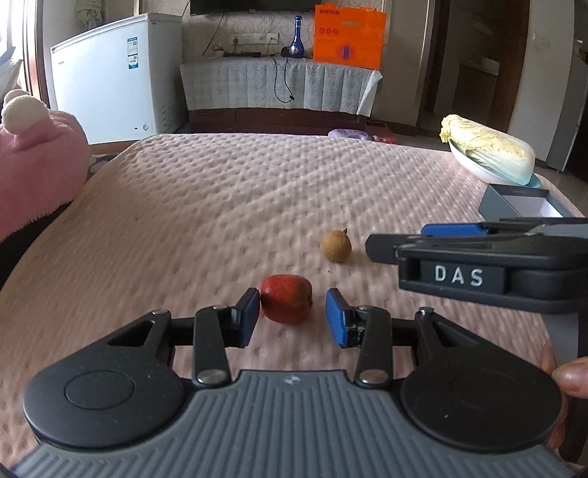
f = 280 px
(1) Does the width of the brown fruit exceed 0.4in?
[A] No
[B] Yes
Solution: [B]
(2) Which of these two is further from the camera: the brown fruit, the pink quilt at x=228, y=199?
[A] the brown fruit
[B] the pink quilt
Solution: [B]
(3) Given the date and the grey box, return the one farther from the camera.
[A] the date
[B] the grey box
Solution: [B]
